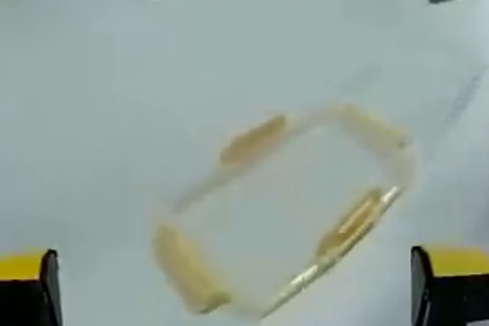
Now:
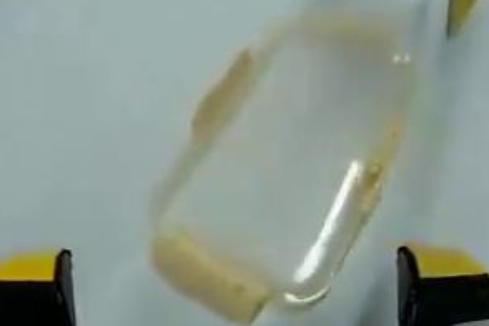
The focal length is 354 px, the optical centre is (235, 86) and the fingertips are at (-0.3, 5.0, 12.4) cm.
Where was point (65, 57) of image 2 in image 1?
[140, 71]
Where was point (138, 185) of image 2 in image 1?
[163, 189]
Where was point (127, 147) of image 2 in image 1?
[164, 158]
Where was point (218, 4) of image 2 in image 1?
[281, 71]
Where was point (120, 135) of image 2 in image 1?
[162, 147]
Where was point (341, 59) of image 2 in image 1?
[362, 147]
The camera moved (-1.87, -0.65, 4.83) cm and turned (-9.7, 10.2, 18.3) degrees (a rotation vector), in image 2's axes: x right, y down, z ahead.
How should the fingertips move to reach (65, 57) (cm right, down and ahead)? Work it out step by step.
Same point in image 1: (140, 71)
Lens distortion: too large to triangulate
Depth ~ 29.7 cm
Right of the camera ~ -15.5 cm
Down from the camera ~ -2.6 cm
From the fingertips = (right, down, depth) - fingertips = (-15.5, -2.6, 29.7) - (-0.3, 5.0, 12.4) = (-15.2, -7.6, 17.3) cm
Between the fingers? no
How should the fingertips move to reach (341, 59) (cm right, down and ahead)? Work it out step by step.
Same point in image 1: (362, 147)
Lens distortion: too large to triangulate
Depth ~ 23.9 cm
Right of the camera ~ 7.4 cm
Down from the camera ~ -1.9 cm
From the fingertips = (right, down, depth) - fingertips = (7.4, -1.9, 23.9) - (-0.3, 5.0, 12.4) = (7.7, -6.9, 11.5) cm
Between the fingers? no
